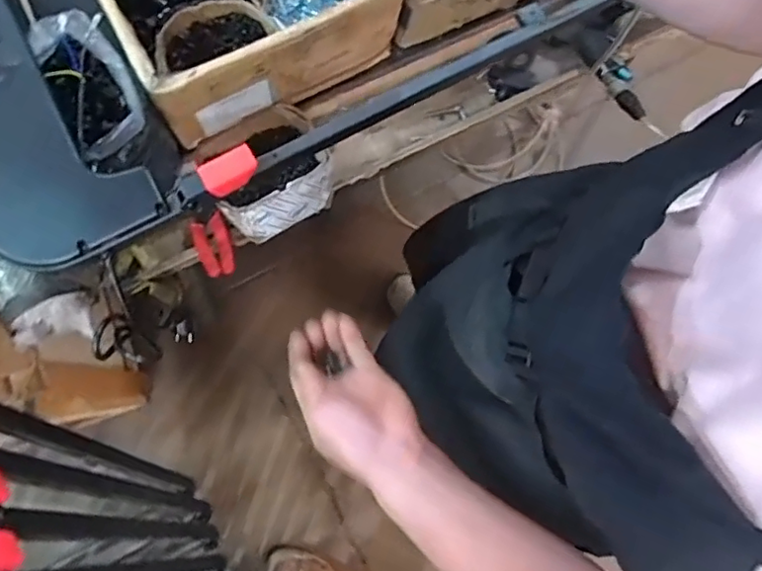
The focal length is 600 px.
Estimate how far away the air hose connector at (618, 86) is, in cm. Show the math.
Edge pixels: (605, 61), (644, 119)
Actual span ≈ 9.9 cm
Span in pixels = √((644 − 605)² + (119 − 61)²) = 70 px
Distance = focal length × actual span / span in pixels = 600 × 9.9 / 70 = 84.9 cm
